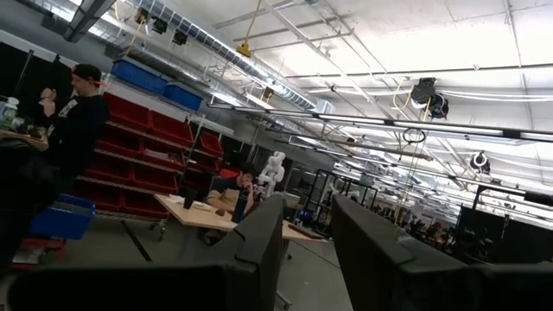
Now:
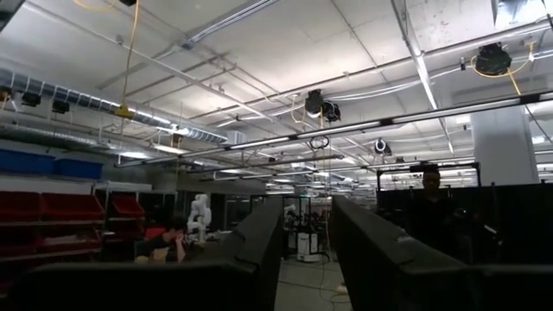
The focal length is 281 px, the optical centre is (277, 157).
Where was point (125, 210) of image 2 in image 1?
[208, 146]
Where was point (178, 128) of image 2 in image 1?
[273, 83]
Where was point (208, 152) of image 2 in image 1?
[295, 114]
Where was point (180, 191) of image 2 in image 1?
[257, 144]
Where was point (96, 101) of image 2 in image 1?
[210, 39]
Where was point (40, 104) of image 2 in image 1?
[165, 33]
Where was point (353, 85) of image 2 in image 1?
[479, 83]
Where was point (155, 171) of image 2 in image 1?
[238, 119]
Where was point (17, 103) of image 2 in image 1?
[149, 28]
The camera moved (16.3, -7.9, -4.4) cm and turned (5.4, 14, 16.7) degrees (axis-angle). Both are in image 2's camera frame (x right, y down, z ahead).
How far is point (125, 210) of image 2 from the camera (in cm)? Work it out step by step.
Same point in image 1: (208, 146)
Lens distortion: small
With the camera's turn undone = (208, 146) rotated by (-5.4, -14, -16.7) degrees = (133, 206)
Parallax in x = 133 - 125 = 8 px, too small to triangulate
Estimated depth: about 421.8 cm
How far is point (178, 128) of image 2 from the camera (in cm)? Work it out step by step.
Same point in image 1: (273, 83)
Lens distortion: small
With the camera's turn undone = (273, 83) rotated by (-5.4, -14, -16.7) degrees = (186, 122)
Parallax in x = 186 - 178 = 8 px, too small to triangulate
Estimated depth: about 458.8 cm
